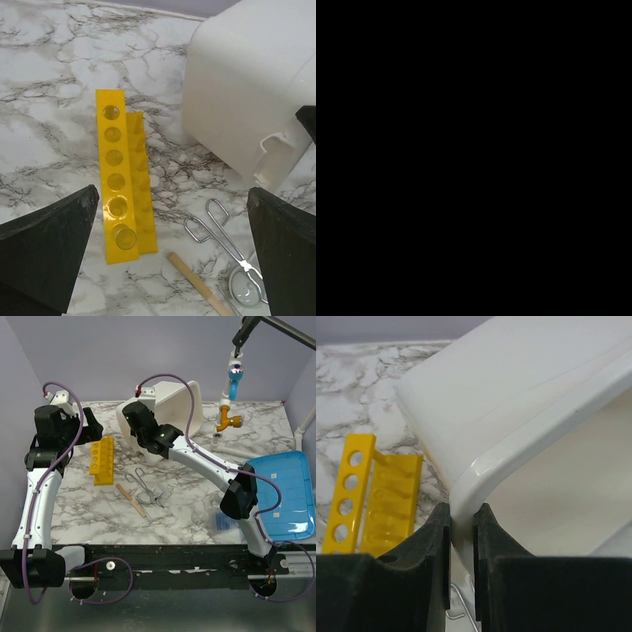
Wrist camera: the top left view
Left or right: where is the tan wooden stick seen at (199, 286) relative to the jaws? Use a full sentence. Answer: Relative to the gripper, the tan wooden stick seen at (199, 286) is on the right.
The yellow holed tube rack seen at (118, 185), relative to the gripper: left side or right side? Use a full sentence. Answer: In the photo, the yellow holed tube rack seen at (118, 185) is found to the left of the gripper.
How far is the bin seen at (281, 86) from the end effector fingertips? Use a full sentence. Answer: The distance separating the bin seen at (281, 86) from the fingertips is 171 millimeters.
